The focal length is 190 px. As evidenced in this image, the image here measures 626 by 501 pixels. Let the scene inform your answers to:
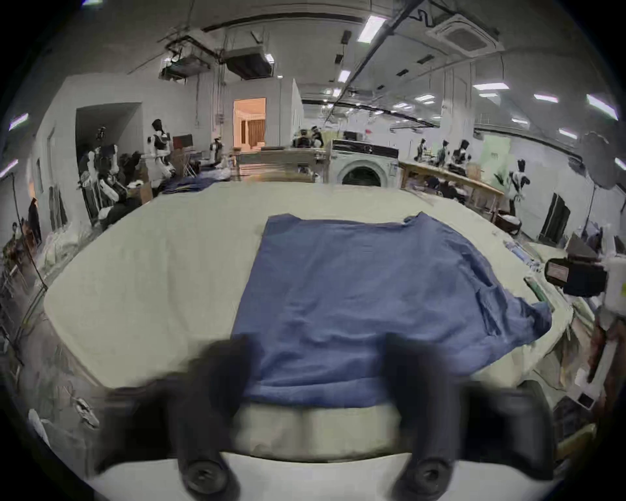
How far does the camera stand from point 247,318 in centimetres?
25.2

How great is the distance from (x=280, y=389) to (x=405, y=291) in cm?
26.2

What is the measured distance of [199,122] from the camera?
160.96 inches

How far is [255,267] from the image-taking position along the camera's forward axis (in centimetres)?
34.9

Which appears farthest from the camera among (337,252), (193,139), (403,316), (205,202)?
(193,139)

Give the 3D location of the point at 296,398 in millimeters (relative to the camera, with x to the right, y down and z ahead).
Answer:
(-19, 163, 162)

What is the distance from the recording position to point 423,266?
0.365 metres

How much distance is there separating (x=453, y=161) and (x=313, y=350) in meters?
4.987

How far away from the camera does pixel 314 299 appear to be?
290mm

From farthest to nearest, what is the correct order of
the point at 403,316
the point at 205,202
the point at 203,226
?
the point at 205,202 > the point at 203,226 > the point at 403,316

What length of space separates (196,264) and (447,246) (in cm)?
64.4

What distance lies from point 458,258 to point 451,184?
172.88 inches

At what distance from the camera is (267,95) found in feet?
14.578

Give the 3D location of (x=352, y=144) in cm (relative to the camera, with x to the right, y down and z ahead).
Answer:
(31.2, -83.8, 129.1)

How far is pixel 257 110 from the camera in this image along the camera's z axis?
478.1 cm

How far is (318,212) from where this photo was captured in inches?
24.37

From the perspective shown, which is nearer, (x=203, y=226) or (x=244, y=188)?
(x=203, y=226)

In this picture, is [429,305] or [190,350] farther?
[429,305]

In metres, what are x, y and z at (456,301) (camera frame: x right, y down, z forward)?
(0.282, 0.099, 0.285)

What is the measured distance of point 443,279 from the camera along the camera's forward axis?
0.332 metres

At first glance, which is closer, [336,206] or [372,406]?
[372,406]

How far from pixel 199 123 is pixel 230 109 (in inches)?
45.48

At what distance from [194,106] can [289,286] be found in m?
6.739
